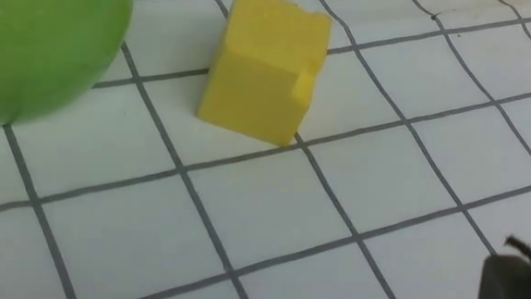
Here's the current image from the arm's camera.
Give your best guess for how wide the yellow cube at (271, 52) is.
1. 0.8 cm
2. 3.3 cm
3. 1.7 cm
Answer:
2. 3.3 cm
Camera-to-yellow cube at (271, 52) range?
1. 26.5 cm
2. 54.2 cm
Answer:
1. 26.5 cm
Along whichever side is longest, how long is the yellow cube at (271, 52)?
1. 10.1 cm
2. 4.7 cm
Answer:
2. 4.7 cm
